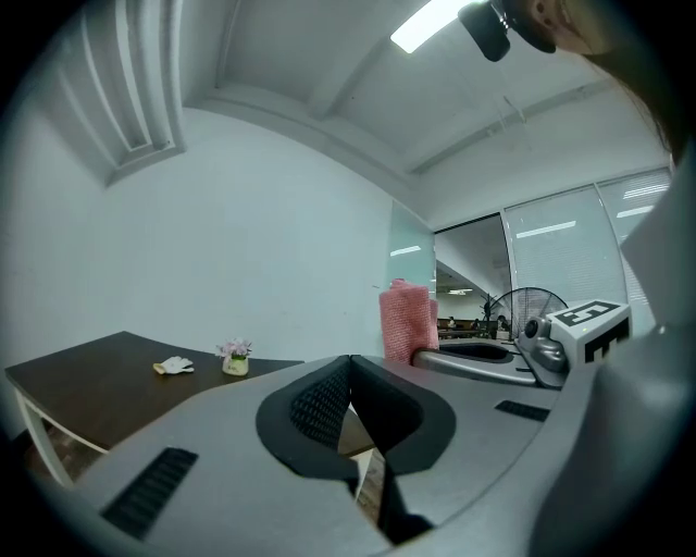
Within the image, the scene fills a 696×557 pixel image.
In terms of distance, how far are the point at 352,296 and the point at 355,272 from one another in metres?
0.221

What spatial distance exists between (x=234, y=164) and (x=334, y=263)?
3.873 ft

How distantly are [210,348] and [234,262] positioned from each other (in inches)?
22.79

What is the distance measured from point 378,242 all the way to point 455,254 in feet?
7.599

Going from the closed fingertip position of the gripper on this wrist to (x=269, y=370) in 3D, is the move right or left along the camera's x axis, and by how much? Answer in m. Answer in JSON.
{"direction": "left", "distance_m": 0.466}

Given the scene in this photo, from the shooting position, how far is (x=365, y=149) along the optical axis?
201.6 centimetres

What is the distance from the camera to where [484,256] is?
11.940 feet

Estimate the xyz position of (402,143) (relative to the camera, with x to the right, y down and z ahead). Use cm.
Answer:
(90.7, -226.4, 224.2)

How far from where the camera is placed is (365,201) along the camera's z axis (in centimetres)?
169.9

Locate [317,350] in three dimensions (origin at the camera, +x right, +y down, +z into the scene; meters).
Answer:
(-0.243, 0.560, 1.178)

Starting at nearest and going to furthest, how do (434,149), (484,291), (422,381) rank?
(422,381), (434,149), (484,291)

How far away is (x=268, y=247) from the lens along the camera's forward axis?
110.4cm

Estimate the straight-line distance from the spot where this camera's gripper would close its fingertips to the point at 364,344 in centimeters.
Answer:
141.6

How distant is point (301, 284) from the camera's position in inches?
47.62

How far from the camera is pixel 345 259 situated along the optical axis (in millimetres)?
1454

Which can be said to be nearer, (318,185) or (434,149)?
(318,185)

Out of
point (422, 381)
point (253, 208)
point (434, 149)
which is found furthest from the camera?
point (434, 149)

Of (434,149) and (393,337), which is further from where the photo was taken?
(434,149)

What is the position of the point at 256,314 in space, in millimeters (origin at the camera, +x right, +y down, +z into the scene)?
(-619, 251, 1000)

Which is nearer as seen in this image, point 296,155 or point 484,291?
point 296,155

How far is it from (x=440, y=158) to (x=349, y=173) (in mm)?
1890

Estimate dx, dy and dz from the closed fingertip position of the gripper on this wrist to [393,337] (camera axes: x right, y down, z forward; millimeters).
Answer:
(33, 3, 37)

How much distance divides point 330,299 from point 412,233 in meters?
1.480

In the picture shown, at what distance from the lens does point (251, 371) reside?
2.437 ft

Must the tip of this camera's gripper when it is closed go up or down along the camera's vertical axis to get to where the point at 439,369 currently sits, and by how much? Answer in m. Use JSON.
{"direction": "down", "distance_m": 0.023}

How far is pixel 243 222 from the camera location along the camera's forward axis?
1.022 meters

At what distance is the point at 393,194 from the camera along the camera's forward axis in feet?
6.895
